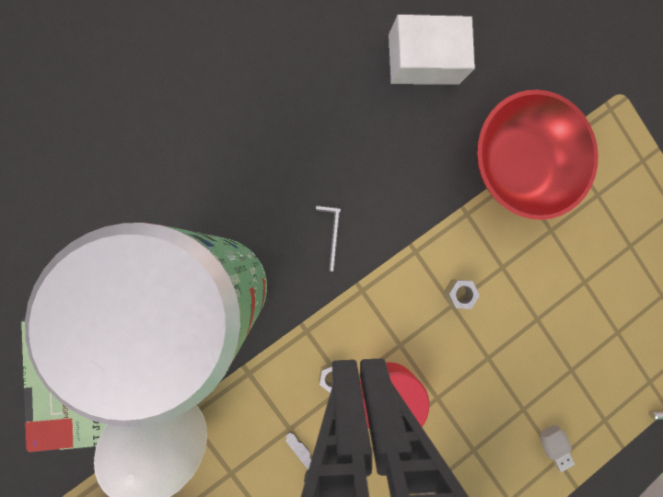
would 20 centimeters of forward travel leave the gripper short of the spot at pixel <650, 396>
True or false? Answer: false
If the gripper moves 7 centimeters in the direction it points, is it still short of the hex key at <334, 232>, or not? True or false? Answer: true
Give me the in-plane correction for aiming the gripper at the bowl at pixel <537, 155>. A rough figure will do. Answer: right by 15 centimeters, up by 6 centimeters
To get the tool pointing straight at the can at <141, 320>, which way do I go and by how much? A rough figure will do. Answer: left by 7 centimeters, up by 2 centimeters
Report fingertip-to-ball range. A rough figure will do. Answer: around 13 centimeters
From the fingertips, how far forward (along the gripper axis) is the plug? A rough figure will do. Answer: around 9 centimeters
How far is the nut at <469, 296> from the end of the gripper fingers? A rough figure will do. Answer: around 16 centimeters
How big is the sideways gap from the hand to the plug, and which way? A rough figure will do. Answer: right by 16 centimeters
